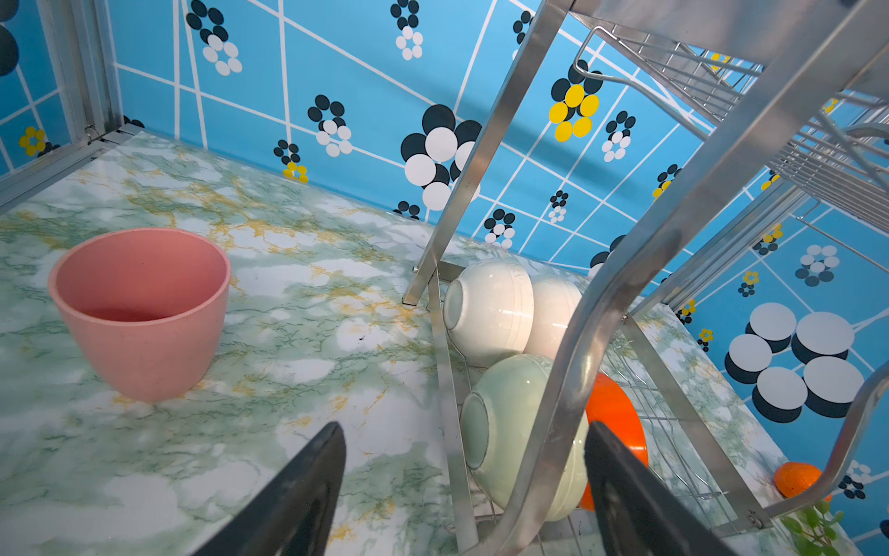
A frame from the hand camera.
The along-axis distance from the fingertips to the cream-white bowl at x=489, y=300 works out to 7.8 inches.
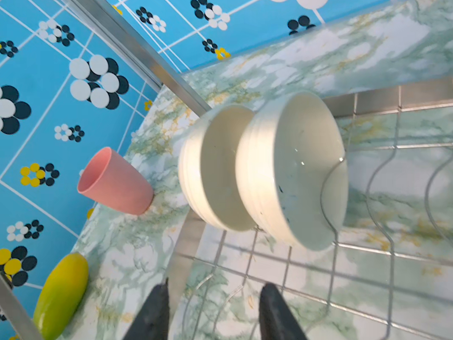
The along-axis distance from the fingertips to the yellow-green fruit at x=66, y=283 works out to 9.5 inches.
